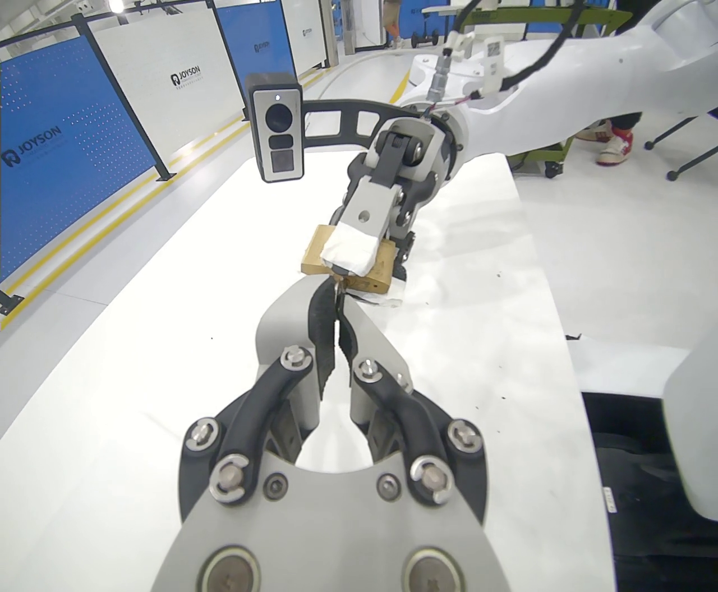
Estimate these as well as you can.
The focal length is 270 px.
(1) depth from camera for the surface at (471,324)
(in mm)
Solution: 289 mm, roughly.
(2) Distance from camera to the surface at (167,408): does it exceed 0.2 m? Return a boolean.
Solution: true
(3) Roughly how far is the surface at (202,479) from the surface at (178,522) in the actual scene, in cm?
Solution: About 22.0 cm apart.
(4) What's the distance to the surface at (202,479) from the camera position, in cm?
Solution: Looks like 6.2 cm.
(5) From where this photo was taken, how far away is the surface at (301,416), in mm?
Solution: It's roughly 85 mm from the lens.
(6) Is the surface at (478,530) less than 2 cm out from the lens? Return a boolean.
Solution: false
